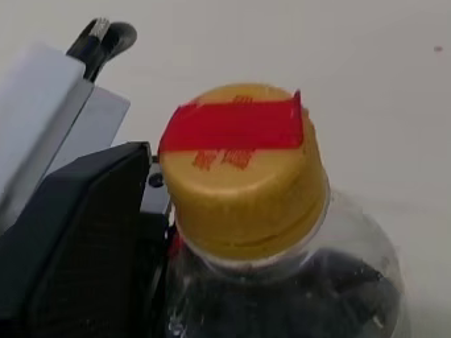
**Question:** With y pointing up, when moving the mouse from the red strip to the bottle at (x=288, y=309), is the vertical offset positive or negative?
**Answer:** Negative.

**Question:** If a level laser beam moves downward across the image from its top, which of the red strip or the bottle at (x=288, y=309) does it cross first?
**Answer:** The red strip.

